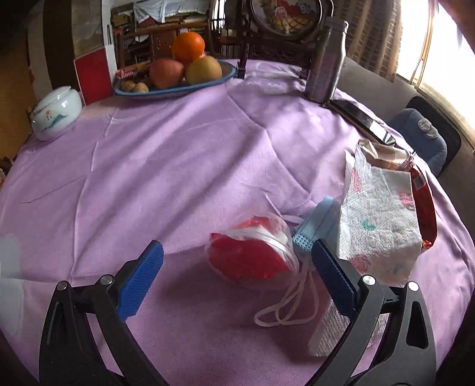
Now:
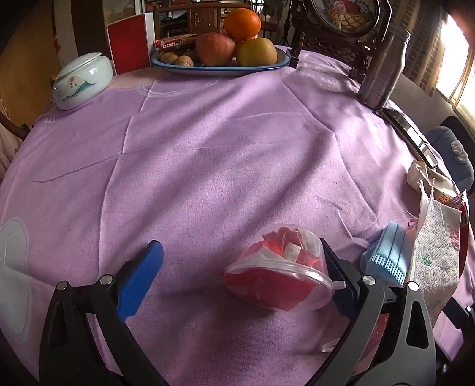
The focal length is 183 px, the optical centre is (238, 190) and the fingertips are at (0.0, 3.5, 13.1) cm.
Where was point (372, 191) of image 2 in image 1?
[305, 173]
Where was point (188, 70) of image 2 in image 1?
[143, 96]
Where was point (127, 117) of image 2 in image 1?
[94, 142]
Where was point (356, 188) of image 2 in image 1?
[287, 172]
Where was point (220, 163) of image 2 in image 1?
[162, 169]
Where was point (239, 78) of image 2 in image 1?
[186, 96]
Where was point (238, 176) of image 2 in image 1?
[175, 177]
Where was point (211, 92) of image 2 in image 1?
[160, 113]
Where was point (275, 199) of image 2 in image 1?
[203, 190]
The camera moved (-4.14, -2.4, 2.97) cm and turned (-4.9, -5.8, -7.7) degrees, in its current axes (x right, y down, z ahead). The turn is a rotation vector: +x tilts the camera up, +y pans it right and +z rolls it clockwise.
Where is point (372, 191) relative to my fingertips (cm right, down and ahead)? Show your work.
Same point in image 1: (305, 173)
Lens distortion: too large to triangulate
Depth by eye ≈ 15.2 cm
Right of the camera ≈ 13.8 cm
Down from the camera ≈ 0.1 cm
From the fingertips = (right, down, depth) - fingertips = (13.8, 0.1, 15.2) - (0.0, 3.5, 13.1) = (13.8, -3.4, 2.1) cm
Would closing now pinch that exact spot? no
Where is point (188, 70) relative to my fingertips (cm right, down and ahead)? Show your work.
Same point in image 1: (143, 96)
Lens distortion: too large to triangulate
Depth by eye ≈ 24.4 cm
Right of the camera ≈ -8.2 cm
Down from the camera ≈ -19.6 cm
From the fingertips = (right, down, depth) - fingertips = (-8.2, -19.6, 24.4) - (0.0, 3.5, 13.1) = (-8.2, -23.1, 11.3) cm
Would closing now pinch that exact spot? no
